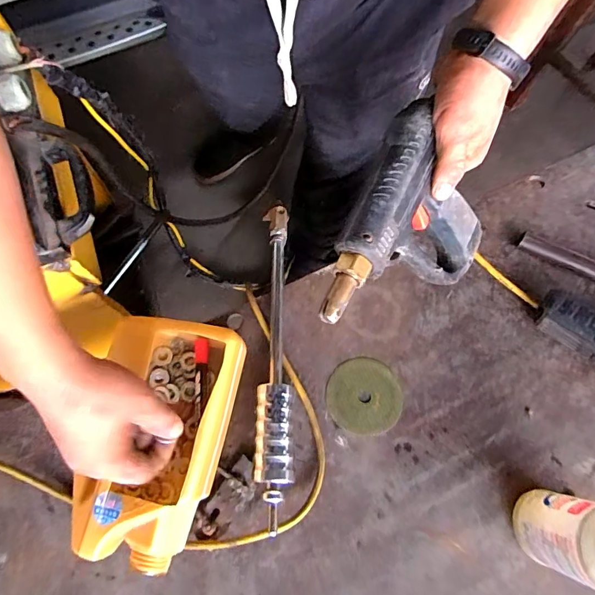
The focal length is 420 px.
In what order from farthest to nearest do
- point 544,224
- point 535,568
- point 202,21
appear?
point 544,224, point 202,21, point 535,568

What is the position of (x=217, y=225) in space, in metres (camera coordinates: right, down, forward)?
(-0.228, -0.205, 1.190)

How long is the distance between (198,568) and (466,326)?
1.399 ft

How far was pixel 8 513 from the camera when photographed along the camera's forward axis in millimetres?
479

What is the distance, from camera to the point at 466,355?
0.56 m

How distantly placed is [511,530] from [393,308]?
27.3cm

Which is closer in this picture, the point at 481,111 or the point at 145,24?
the point at 481,111

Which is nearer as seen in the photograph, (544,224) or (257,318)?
(257,318)

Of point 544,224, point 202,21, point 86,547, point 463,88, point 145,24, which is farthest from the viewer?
point 145,24

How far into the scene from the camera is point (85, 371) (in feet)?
1.08

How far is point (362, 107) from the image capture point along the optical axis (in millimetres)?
566

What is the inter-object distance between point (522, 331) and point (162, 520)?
47.8cm

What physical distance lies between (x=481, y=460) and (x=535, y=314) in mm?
206

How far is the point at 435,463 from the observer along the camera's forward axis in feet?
1.68

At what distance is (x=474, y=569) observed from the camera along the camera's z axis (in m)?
0.48

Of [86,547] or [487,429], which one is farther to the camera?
[487,429]

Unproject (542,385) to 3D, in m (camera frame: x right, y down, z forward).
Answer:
(0.304, 0.108, 0.548)

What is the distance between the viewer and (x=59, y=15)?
0.99 m

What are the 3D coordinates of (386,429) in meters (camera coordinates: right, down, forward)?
(0.105, 0.157, 0.520)

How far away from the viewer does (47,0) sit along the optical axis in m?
0.98

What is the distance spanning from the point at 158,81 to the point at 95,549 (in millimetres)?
1239

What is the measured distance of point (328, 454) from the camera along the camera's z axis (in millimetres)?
508

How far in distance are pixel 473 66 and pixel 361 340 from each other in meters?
0.33
